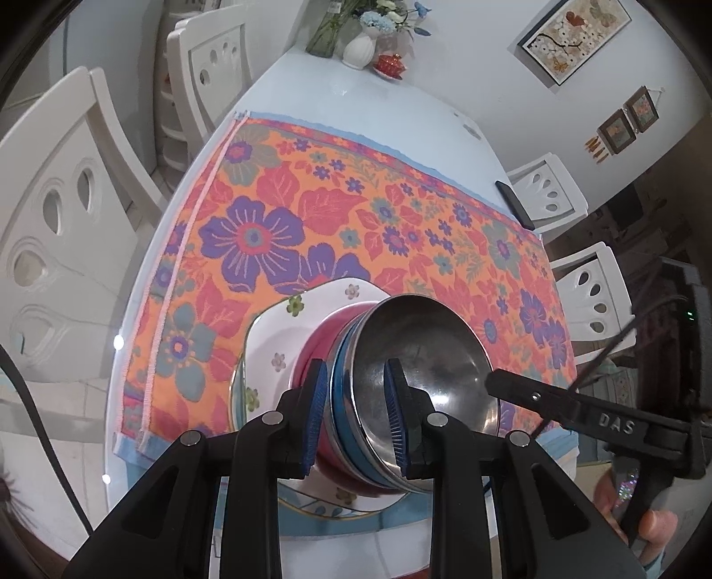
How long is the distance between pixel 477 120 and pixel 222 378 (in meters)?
1.240

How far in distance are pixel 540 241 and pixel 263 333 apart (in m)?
0.734

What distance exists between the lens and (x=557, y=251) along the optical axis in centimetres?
270.0

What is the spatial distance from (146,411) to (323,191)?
0.319 metres

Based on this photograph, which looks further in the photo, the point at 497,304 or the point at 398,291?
the point at 497,304

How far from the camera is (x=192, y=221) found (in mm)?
244

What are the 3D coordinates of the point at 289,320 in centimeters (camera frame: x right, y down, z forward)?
(-5.0, 1.7, 21.0)

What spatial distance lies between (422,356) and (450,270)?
0.799 ft

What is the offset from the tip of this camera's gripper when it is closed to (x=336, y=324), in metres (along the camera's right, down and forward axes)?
(-0.010, -0.018, 0.034)

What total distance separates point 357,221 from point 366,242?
0.033 meters

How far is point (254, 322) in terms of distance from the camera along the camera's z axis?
189 mm

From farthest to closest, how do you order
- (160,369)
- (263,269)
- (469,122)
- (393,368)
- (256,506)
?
1. (469,122)
2. (263,269)
3. (160,369)
4. (393,368)
5. (256,506)

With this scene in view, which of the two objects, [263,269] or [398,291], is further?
[398,291]

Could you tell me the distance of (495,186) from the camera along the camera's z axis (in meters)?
0.635

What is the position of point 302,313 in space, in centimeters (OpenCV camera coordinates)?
(-4.1, 1.3, 21.8)

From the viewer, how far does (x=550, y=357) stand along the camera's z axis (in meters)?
0.417

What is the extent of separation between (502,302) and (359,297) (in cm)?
29.1

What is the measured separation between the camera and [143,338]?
18.6cm

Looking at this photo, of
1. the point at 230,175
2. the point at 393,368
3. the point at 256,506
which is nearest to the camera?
the point at 256,506

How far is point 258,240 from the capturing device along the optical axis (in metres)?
0.271

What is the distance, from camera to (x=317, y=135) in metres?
0.390

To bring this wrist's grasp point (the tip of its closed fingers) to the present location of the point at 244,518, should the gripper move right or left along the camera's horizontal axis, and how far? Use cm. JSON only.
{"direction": "left", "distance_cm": 2.3}

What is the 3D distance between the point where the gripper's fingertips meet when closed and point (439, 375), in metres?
0.071

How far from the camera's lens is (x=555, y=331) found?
46.1 centimetres

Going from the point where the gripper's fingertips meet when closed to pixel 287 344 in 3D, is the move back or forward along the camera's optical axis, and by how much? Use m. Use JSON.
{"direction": "forward", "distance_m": 0.074}

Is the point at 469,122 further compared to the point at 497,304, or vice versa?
the point at 469,122

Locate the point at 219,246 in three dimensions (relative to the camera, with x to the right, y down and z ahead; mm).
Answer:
(-134, -51, 248)
